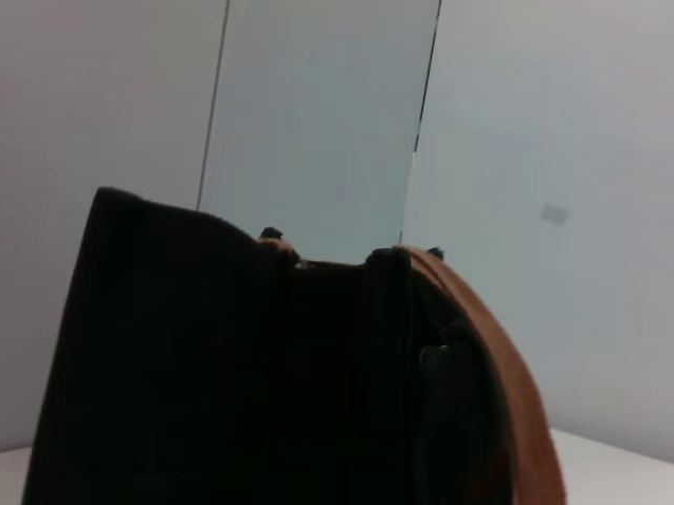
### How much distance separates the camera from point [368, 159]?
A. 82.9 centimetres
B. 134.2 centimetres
A.

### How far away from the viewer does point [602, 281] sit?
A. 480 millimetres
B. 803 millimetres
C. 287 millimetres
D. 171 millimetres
B.

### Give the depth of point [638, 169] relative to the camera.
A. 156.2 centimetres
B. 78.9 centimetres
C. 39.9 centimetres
B.

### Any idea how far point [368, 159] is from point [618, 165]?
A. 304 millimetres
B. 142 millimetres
A.

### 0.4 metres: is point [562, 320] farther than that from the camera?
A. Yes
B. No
A.

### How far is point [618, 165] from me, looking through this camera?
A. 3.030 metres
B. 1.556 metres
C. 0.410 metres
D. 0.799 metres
D.

